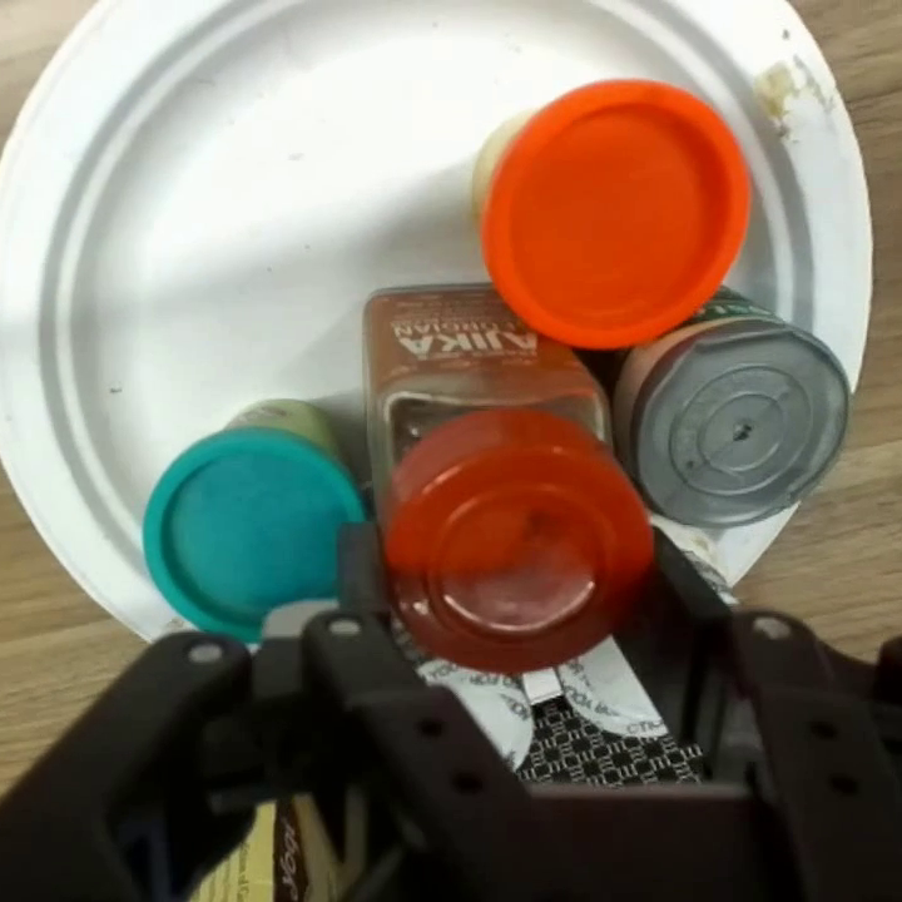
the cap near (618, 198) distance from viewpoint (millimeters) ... 178
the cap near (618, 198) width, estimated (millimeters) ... 51
